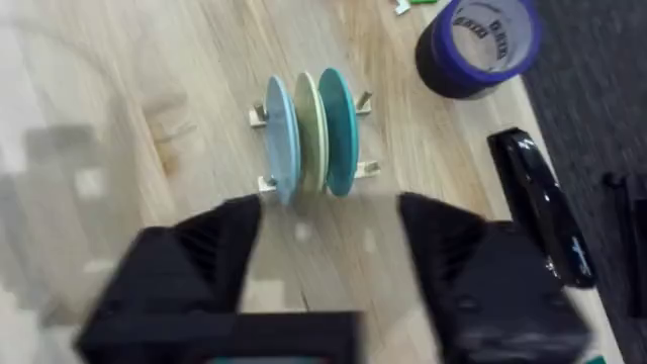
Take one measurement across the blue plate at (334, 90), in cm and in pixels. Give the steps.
Physical size ≈ 10.3 cm
Opposite edges: (334, 69), (345, 195)
Size in pixels = √((345 - 334)² + (195 - 69)²) = 126 px
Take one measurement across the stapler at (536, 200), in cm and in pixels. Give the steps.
Physical size ≈ 16.8 cm
Opposite edges: (504, 131), (575, 286)
Size in pixels = √((575 - 504)² + (286 - 131)²) = 170 px
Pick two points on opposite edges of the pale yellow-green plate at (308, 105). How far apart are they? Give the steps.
Physical size ≈ 9.9 cm
Opposite edges: (307, 73), (316, 192)
Size in pixels = √((316 - 307)² + (192 - 73)²) = 119 px
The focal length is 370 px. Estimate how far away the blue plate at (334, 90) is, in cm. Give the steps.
Distance = focal length · physical size / size in pixels = 370 · 10.3 / 126 = 30.2 cm
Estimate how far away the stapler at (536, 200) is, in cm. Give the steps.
Distance = focal length · physical size / size in pixels = 370 · 16.8 / 170 = 36.6 cm
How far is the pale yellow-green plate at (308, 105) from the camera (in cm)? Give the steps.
Distance = focal length · physical size / size in pixels = 370 · 9.9 / 119 = 30.8 cm
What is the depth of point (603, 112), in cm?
139.0
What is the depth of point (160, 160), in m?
0.378
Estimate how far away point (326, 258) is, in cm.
39.2
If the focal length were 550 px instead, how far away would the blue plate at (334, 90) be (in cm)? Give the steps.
Distance = focal length · physical size / size in pixels = 550 · 10.3 / 126 = 45.0 cm
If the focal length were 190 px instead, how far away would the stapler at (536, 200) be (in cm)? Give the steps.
Distance = focal length · physical size / size in pixels = 190 · 16.8 / 170 = 18.8 cm
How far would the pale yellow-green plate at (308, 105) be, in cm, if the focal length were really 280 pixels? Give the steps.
Distance = focal length · physical size / size in pixels = 280 · 9.9 / 119 = 23.3 cm
